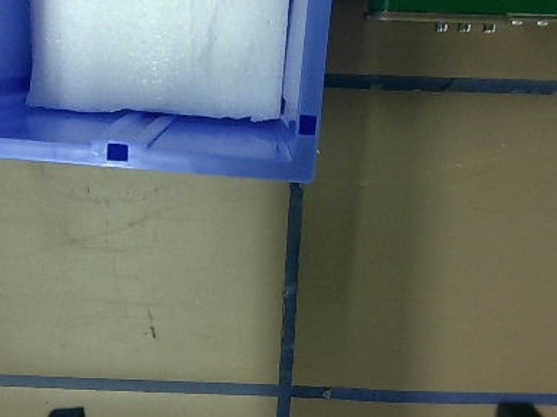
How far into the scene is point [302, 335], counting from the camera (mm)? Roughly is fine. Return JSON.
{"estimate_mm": 511}
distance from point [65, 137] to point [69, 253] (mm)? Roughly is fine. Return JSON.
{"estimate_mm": 162}
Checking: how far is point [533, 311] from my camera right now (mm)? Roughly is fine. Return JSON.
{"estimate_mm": 517}
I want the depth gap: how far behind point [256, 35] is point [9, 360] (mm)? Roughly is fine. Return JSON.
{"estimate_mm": 79}
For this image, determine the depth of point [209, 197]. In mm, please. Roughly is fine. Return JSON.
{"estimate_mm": 482}
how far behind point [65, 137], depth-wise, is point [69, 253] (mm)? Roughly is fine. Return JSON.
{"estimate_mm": 139}
